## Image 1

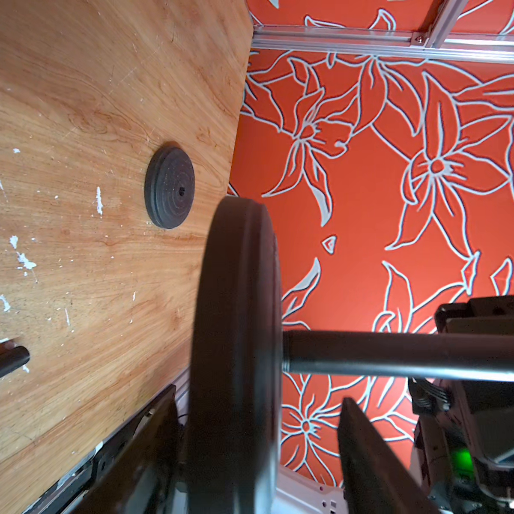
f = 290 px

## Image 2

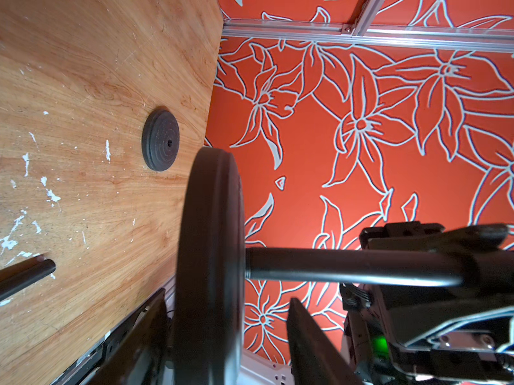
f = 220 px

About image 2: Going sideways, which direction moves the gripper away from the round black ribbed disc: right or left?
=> right
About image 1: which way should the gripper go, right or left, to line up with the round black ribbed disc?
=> left
